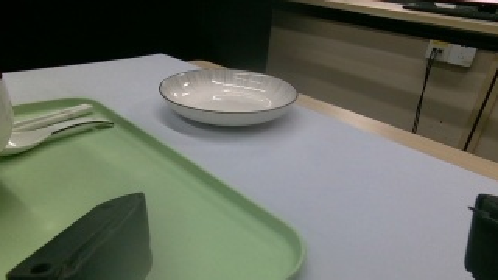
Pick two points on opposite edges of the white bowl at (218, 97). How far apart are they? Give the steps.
True size ≈ 17.1 cm
Edge pixels: (164, 97), (296, 97)
Size in pixels = 296 − 164 = 132 px
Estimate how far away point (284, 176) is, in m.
0.332
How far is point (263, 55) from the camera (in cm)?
127.8
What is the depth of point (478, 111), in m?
1.362
